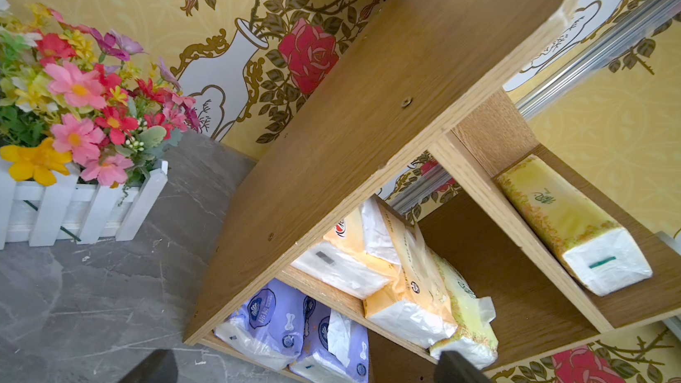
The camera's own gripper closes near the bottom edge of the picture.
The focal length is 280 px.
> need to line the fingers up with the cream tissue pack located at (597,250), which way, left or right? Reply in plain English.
I'd say right.
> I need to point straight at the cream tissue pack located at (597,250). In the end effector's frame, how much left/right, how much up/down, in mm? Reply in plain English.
It's 268mm to the right and 55mm down.
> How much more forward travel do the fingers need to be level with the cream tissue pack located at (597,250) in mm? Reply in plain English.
144mm.
